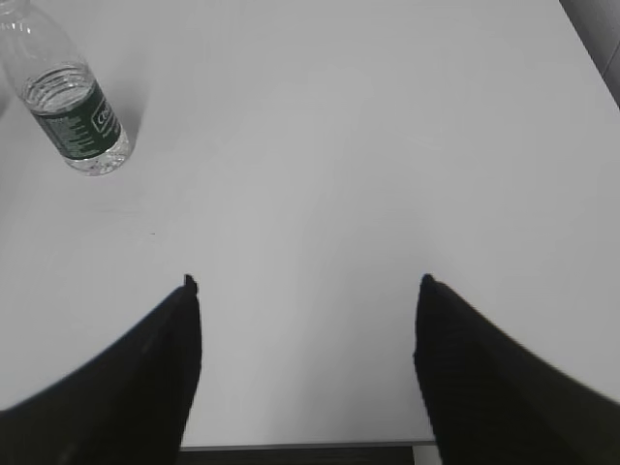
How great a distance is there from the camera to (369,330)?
36.1 centimetres

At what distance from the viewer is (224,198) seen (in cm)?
44.0

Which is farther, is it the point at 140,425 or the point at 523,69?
the point at 523,69

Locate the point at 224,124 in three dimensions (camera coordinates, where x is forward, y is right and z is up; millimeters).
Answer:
(499, -92, 95)

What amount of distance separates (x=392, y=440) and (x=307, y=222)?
0.19m

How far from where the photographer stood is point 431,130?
1.587 ft

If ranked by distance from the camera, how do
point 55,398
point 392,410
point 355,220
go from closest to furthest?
point 55,398, point 392,410, point 355,220

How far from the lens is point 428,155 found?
18.24 inches

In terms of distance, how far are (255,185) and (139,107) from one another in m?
0.17

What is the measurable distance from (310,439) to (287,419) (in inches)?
0.78

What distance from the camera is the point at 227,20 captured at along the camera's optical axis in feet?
2.01

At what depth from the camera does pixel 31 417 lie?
2.68 inches

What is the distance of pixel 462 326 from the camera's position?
0.311ft

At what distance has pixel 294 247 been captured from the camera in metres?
0.41

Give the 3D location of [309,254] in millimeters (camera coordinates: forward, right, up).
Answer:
(402, -2, -33)

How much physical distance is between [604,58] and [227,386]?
63.1cm

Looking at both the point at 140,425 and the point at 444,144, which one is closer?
the point at 140,425

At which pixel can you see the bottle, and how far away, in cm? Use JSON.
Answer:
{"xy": [77, 112], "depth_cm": 39.6}
